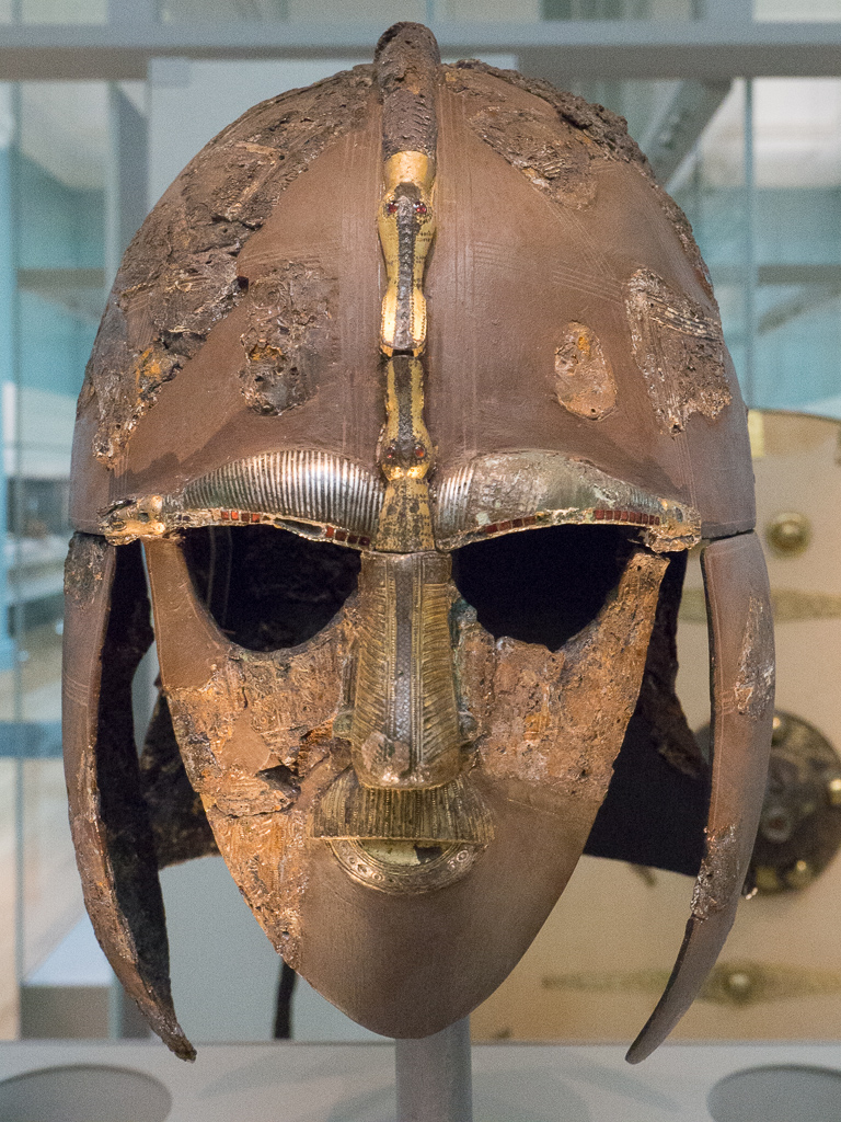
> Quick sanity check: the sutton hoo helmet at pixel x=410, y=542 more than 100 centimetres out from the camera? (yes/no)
No.
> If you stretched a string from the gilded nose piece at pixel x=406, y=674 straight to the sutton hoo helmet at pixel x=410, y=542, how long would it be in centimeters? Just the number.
3.9
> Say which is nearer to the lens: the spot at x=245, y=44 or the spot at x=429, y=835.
spot at x=429, y=835
